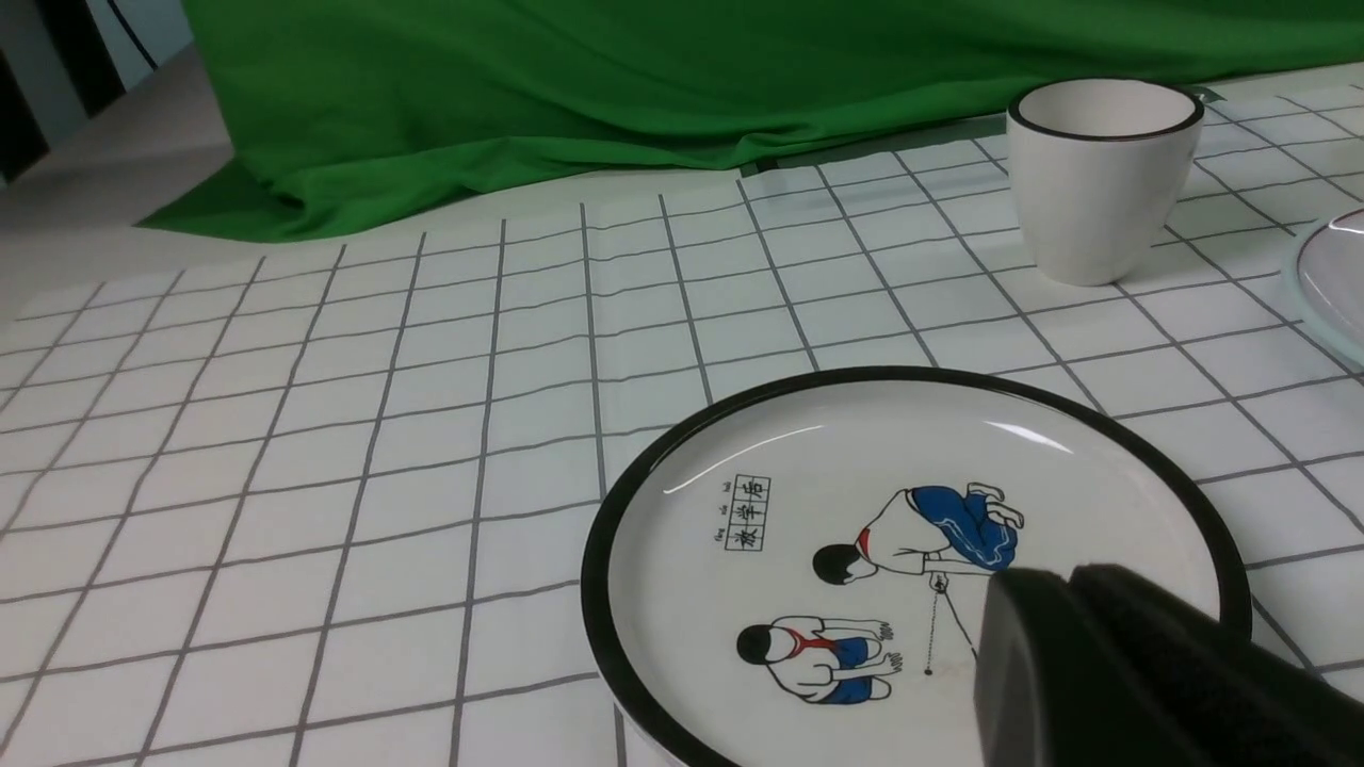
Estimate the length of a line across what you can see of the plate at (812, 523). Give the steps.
True span ≈ 18.6 cm
Edges: (583, 569), (1241, 564)
Apparent span = √((1241 − 583)² + (569 − 564)²) = 658 px
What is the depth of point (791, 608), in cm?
29.1
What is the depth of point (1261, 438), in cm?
33.9
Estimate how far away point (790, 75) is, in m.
0.597
